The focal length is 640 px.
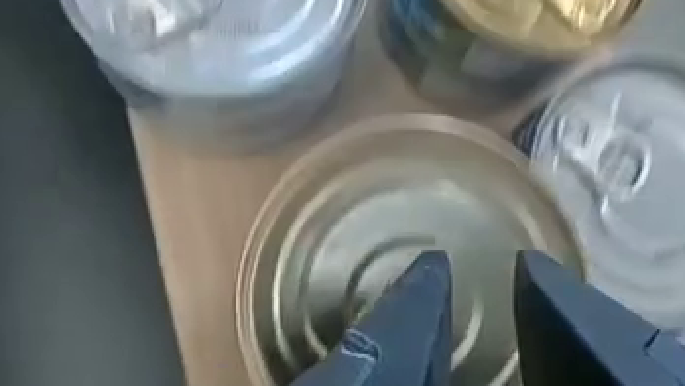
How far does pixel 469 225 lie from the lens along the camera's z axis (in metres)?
0.160

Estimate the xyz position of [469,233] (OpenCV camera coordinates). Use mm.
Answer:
(33, 10, 160)

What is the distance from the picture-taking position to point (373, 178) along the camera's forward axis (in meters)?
0.161

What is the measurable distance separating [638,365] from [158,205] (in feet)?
0.642

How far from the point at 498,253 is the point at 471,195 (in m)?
0.016

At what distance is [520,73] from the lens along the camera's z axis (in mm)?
202

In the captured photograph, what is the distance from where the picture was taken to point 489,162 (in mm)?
163

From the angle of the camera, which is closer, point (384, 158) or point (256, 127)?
point (384, 158)

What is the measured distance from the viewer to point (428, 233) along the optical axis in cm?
16.0

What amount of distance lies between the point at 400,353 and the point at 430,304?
0.046 ft

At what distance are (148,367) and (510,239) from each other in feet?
0.647

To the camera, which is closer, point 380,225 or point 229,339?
point 380,225

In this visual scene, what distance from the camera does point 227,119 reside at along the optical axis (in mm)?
205

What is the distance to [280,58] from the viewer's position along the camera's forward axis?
0.607 ft

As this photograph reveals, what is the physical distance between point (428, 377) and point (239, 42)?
138mm

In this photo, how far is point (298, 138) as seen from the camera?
0.243 metres

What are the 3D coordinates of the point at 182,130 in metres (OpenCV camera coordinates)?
(-0.054, -0.021, 0.229)

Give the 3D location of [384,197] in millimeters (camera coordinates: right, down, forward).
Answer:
(11, 1, 160)

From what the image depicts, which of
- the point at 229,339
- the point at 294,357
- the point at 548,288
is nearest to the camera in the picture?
the point at 548,288

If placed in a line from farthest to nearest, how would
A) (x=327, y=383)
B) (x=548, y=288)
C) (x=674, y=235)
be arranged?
(x=674, y=235) → (x=548, y=288) → (x=327, y=383)

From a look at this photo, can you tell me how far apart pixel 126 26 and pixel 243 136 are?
0.054 meters

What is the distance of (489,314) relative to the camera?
15.6 centimetres
